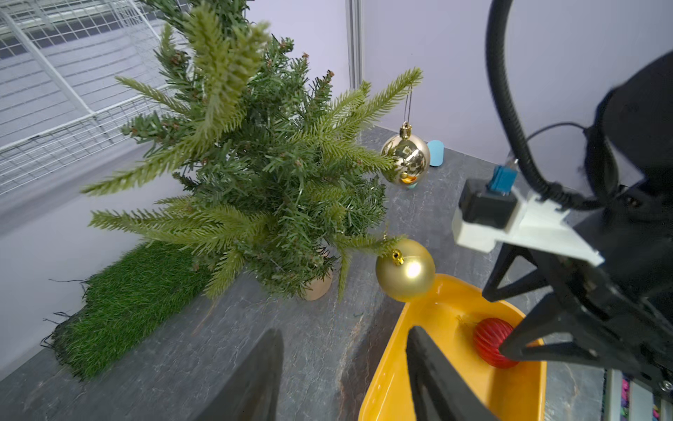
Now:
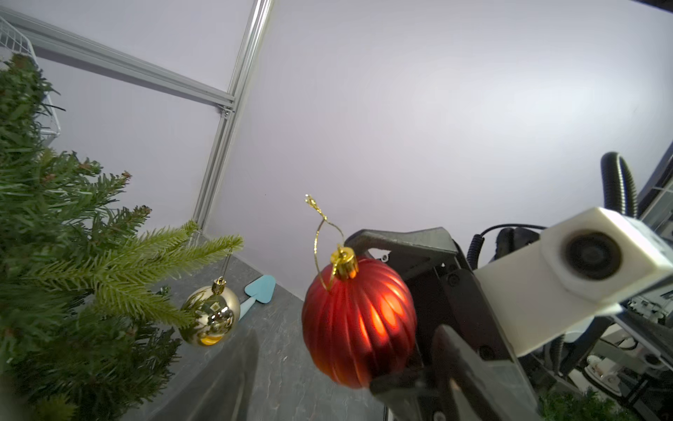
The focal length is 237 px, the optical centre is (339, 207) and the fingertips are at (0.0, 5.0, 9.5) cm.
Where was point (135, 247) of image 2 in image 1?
[334, 110]
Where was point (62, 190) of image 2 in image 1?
[279, 72]
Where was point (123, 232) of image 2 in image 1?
[323, 99]
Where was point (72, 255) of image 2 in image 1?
[302, 126]
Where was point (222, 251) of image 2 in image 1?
[403, 90]
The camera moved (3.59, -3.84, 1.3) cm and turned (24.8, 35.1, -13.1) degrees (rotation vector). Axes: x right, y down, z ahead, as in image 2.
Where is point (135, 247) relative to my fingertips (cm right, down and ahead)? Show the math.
Match in image 1: (334, 110)
Lens distortion: small
Without the rotation = (334, 110) rotated by (-24.8, -35.1, 13.1) degrees = (187, 195)
Parallax in x = 187 - 135 = 52 px
Pixels from centre = 187 - 339 = -152 px
Depth = (focal length × move right - pixels from centre × move ahead) / parallax = (237 × 3.59 - (-152) × 1.3) / 52 = (850.83 - (-197.6)) / 52 = 1048.43 / 52 = 20.2 cm
Right of the camera ≈ -17.4 cm
Down from the camera ≈ 3.2 cm
From the fingertips = (right, down, depth) - fingertips = (-17.4, 3.2, 20.2) - (0.0, 5.0, 9.5) = (-17.4, -1.8, 10.7) cm
Is that point where the fingertips would close? no
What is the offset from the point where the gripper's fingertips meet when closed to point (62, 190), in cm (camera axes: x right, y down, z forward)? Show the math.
Match in image 1: (279, 72)
Lens distortion: small
Without the rotation = (279, 72) rotated by (-24.8, -35.1, 13.1) degrees = (132, 134)
Parallax in x = 132 - 62 = 70 px
Pixels from centre = 132 - 339 = -207 px
Depth = (focal length × move right - pixels from centre × move ahead) / parallax = (237 × 3.59 - (-207) × 1.3) / 70 = (850.83 - (-269.1)) / 70 = 1119.93 / 70 = 16.0 cm
Right of the camera = (x - centre x) × depth / focal length = (62 - 339) × 16.0 / 237 = -18.7 cm
Down from the camera = (y - centre y) × depth / focal length = (190 - 207) × 16.0 / 237 = -1.1 cm
From the fingertips = (right, down, depth) - fingertips = (-18.7, -1.1, 16.0) - (0.0, 5.0, 9.5) = (-18.7, -6.1, 6.5) cm
Is that point where the fingertips would close? no
